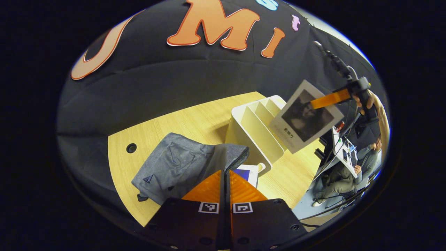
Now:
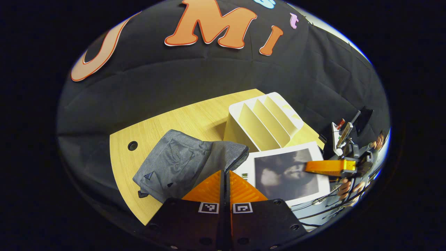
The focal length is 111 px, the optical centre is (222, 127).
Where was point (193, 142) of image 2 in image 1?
[194, 145]
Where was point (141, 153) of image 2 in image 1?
[140, 155]
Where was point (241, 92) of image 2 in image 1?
[242, 95]
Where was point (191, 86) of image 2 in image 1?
[192, 88]
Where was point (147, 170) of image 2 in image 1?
[146, 173]
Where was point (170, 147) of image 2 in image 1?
[170, 151]
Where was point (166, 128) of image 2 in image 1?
[166, 131]
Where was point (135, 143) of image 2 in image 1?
[134, 145]
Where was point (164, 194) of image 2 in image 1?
[164, 197]
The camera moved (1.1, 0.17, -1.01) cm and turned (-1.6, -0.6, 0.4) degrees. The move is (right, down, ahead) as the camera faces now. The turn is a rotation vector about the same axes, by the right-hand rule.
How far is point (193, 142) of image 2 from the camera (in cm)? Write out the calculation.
Match in image 1: (194, 145)
Lens distortion: small
Without the rotation = (194, 145) rotated by (1.6, 0.6, -0.4) degrees = (195, 142)
Shift in x = 195 − 193 = 2 px, too small to triangulate
Depth by eye ≈ 42.8 cm
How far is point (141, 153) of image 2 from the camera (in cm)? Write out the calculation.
Match in image 1: (140, 155)
Lens distortion: too large to triangulate
Depth by eye ≈ 37.1 cm
